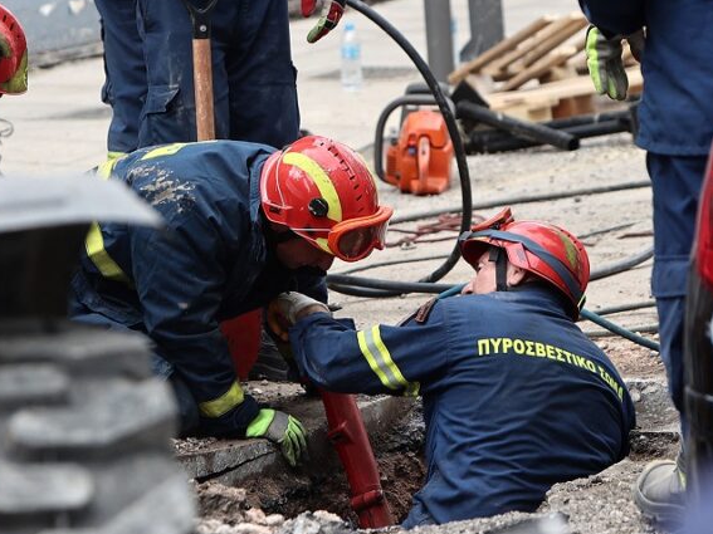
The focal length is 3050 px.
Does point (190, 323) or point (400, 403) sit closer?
point (190, 323)

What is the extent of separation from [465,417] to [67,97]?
17750mm

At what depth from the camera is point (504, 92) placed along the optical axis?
22.0m

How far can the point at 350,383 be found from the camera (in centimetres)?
935

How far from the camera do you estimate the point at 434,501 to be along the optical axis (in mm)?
9019

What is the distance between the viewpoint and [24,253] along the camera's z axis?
4.08m

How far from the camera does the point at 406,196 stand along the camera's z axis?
1907 centimetres

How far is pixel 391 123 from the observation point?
75.8 ft

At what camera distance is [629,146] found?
20.9m

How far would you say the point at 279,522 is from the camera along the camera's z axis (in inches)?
322

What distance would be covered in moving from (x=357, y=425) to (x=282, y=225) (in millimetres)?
876

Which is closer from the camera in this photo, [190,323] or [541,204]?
[190,323]

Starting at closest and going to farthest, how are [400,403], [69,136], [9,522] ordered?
[9,522] → [400,403] → [69,136]

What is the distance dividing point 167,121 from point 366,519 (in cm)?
233

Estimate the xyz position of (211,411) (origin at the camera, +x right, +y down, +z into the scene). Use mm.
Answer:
(-472, 472, 9938)

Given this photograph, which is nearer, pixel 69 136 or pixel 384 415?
pixel 384 415

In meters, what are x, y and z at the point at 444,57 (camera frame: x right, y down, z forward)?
(0.63, -1.50, 21.84)

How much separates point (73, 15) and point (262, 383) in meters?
19.5

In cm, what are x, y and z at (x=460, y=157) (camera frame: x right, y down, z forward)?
(48, -51, 1417)

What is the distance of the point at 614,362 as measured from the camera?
11822 millimetres

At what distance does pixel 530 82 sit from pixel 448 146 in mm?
4860

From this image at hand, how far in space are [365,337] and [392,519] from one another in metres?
1.33

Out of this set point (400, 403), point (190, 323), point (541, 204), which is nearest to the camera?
point (190, 323)
